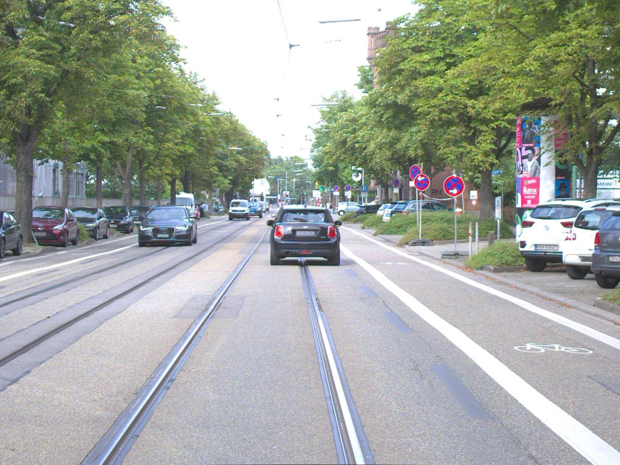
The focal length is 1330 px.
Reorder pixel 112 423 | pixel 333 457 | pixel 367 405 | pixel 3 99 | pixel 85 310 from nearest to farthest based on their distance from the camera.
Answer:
pixel 333 457, pixel 112 423, pixel 367 405, pixel 85 310, pixel 3 99

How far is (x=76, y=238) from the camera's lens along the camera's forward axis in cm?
4878

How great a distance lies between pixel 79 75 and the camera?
4435 cm

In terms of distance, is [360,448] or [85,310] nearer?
[360,448]

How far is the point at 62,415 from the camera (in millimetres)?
9361

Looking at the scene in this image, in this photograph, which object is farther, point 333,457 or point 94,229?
point 94,229

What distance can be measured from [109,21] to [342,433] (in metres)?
34.7

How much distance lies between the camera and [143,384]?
11.0 m

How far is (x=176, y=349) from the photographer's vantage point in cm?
1370

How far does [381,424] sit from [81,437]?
6.69 feet

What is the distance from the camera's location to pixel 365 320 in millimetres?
17067

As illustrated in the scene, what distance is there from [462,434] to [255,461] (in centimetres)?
168

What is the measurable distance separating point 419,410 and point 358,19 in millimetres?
44131

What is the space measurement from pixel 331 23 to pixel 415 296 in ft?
106

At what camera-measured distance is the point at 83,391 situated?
10.6m

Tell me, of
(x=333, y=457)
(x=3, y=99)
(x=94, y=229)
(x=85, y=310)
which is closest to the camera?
(x=333, y=457)

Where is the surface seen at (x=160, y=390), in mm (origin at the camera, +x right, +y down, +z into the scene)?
(-1203, 1256, 10663)

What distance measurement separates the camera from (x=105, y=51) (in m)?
47.3

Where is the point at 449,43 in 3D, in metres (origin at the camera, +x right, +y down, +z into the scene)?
(5.35, -7.20, 50.88)

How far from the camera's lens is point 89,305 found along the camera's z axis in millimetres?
19027

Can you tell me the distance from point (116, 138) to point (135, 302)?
43.0 m

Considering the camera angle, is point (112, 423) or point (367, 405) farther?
point (367, 405)

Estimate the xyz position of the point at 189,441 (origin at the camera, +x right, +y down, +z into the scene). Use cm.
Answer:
(-76, 131, 836)
